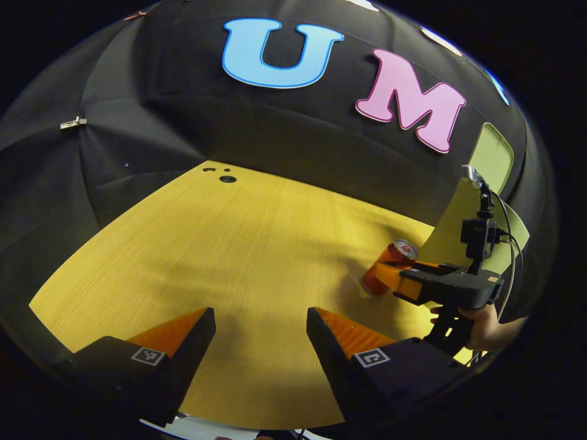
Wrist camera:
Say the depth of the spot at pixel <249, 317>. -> 9.3 inches
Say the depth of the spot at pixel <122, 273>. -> 8.3 inches
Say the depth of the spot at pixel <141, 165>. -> 19.6 inches
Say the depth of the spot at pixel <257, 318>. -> 9.4 inches
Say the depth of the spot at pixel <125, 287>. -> 7.7 inches
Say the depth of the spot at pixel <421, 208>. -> 25.2 inches
